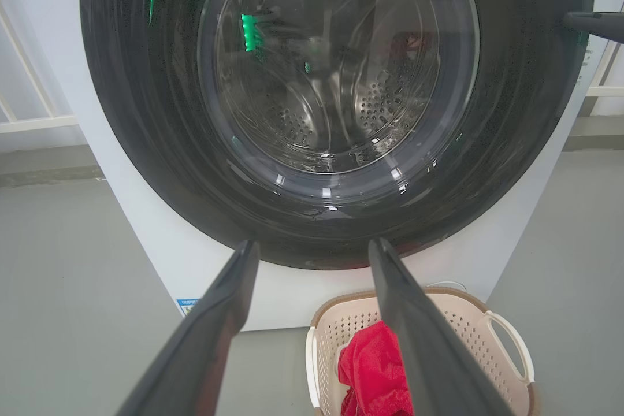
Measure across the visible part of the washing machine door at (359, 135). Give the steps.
True size ≈ 48.6 cm
Edges: (115, 135), (552, 135)
Apparent size = 552 - 115 = 437 px
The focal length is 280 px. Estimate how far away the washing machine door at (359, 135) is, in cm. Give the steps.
Distance from the camera = focal length · true size / apparent size = 280 · 48.6 / 437 = 31.1 cm
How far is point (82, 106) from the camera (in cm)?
30.9
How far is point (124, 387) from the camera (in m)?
0.52
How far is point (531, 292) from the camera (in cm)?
66.9
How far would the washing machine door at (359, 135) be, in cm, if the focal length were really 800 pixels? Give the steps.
Distance from the camera = focal length · true size / apparent size = 800 · 48.6 / 437 = 89.0 cm
